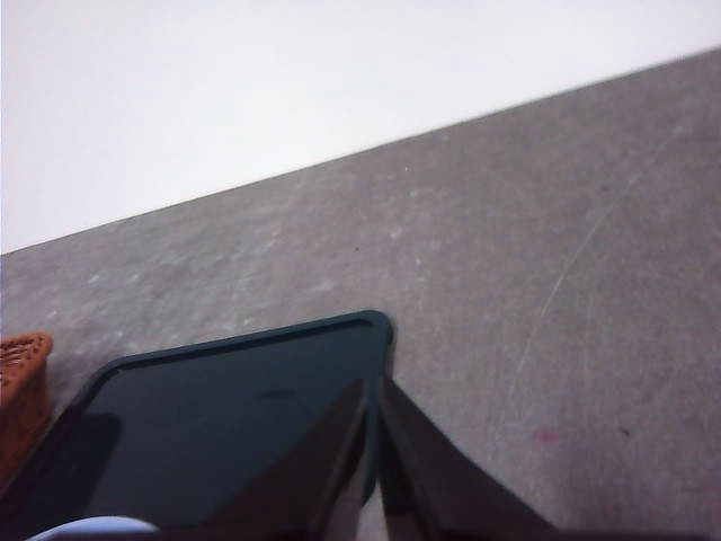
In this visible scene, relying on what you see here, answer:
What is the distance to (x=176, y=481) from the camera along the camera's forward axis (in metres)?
0.307

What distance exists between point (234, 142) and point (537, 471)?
64.4 cm

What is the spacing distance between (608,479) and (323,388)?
172mm

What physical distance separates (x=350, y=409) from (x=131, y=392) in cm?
35.5

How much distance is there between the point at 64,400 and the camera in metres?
0.431

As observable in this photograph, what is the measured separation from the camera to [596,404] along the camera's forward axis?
10.44 inches

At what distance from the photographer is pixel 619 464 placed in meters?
0.235

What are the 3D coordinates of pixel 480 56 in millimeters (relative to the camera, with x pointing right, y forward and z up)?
(141, 654, 271)

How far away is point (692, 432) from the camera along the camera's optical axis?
23.6 cm

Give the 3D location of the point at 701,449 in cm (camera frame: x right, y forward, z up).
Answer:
(14.8, 22.8, -8.0)

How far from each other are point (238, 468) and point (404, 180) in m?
0.387

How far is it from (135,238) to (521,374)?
0.627 metres

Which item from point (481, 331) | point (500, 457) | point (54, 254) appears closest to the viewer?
point (500, 457)

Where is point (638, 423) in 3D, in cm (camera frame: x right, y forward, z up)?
(13.0, 24.8, -7.5)

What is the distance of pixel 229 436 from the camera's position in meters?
0.324

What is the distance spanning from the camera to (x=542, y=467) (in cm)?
24.6

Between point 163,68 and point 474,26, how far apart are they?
0.419 metres

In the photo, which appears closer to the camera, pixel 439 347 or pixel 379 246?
pixel 439 347

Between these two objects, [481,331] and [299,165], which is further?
[299,165]

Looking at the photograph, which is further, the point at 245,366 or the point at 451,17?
the point at 451,17

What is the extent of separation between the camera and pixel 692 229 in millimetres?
355

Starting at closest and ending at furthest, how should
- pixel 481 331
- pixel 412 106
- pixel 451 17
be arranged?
pixel 481 331
pixel 451 17
pixel 412 106

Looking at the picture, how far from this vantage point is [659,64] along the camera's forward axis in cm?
63.7
